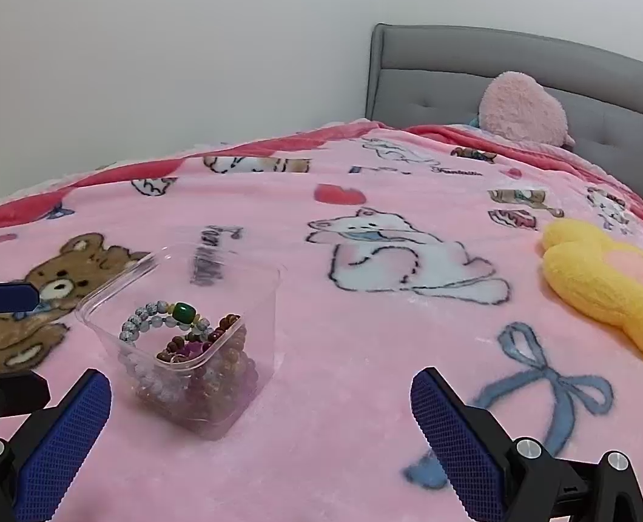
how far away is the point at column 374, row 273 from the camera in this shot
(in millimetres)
372
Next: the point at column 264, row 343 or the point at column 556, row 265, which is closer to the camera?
point at column 264, row 343
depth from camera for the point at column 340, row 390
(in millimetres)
229
